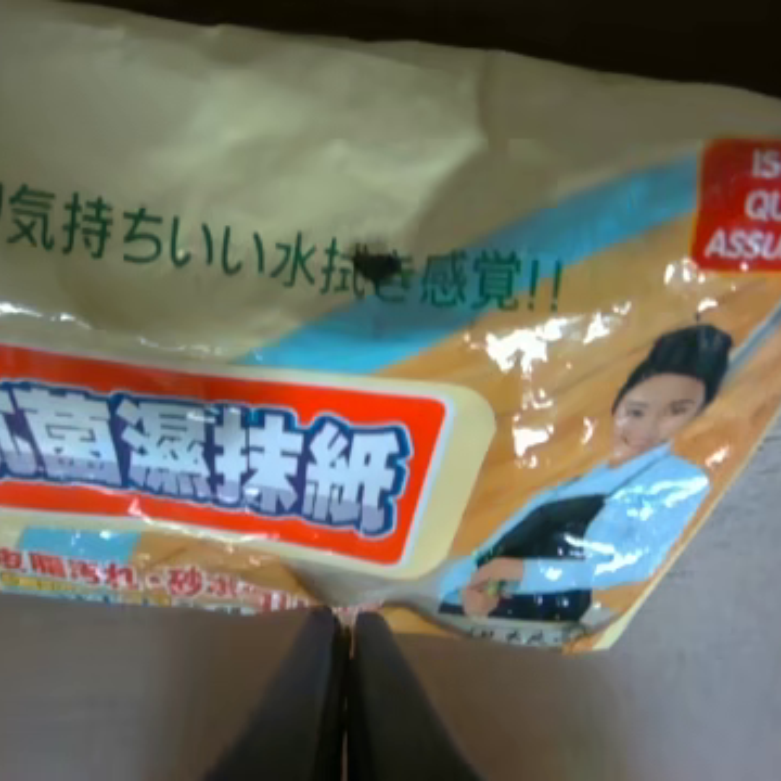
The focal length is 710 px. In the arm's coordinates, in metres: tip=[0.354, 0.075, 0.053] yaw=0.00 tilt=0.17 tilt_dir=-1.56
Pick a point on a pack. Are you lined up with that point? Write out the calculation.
Pack: pixel (198, 326)
Where the gripper would land: (342, 497)
Offset right in the image ≈ -0.020 m
Offset up in the image ≈ 0.036 m
Image right, in the arm's axes = (cos(yaw), sin(yaw)) = (cos(0.00), sin(0.00)) = (1.000, 0.000)
Image up, in the arm's axes = (-sin(yaw), cos(yaw)) = (0.000, 1.000)
Move = offset right * image right + offset up * image up = -0.020 * (1.000, 0.000) + 0.036 * (0.000, 1.000) = (-0.020, 0.036) m
Target = tip + move = (0.354, 0.075) + (-0.020, 0.036) = (0.334, 0.111) m
Distance to move = sqrt((-0.020)^2 + 0.036^2) = 0.041 m
Lined up (within 0.02 m)? 0.041 >= 0.02, so no
